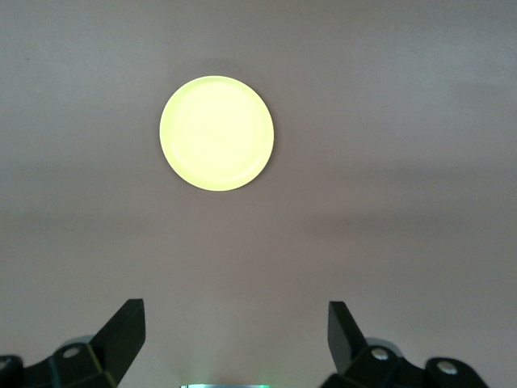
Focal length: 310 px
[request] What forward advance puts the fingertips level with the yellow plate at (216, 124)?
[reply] 36.9 centimeters.
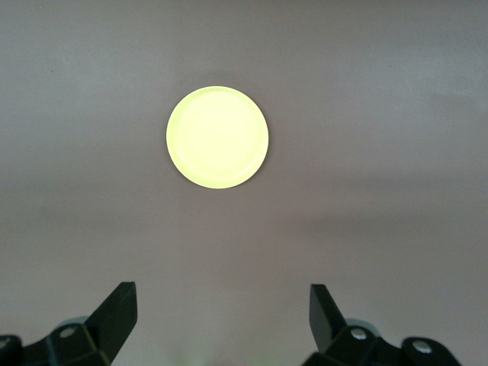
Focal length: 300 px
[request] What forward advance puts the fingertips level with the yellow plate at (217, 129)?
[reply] 39.6 centimeters.
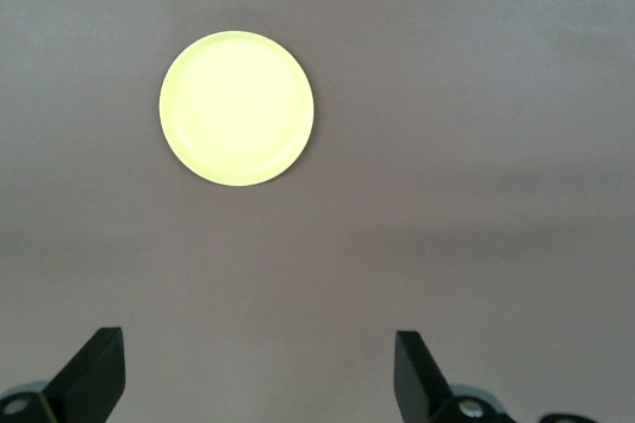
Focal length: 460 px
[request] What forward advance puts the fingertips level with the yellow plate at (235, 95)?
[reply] 41.4 centimeters.
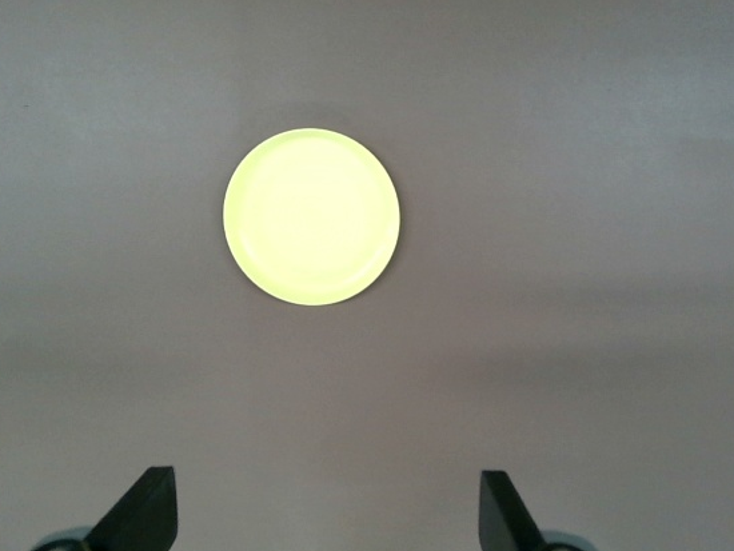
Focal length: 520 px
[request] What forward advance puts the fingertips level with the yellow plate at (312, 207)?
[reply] 40.4 centimeters.
